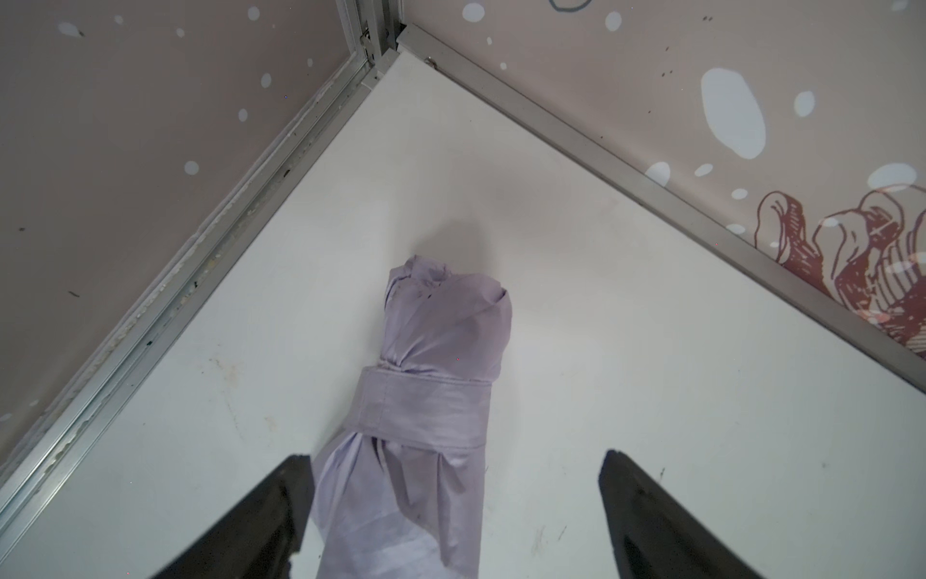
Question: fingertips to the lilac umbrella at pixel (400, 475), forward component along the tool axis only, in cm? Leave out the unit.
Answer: 3.2

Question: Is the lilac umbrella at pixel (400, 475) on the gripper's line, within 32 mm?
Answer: no

